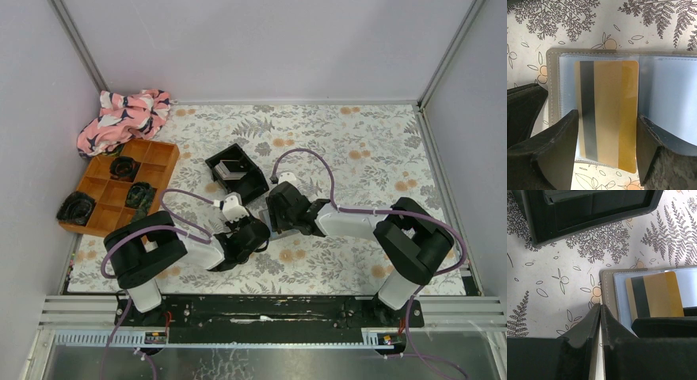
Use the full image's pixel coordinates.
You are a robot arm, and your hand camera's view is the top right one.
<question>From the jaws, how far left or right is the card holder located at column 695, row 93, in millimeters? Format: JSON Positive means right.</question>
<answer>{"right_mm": 64}</answer>
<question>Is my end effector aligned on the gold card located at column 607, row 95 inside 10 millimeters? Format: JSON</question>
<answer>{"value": false}</answer>
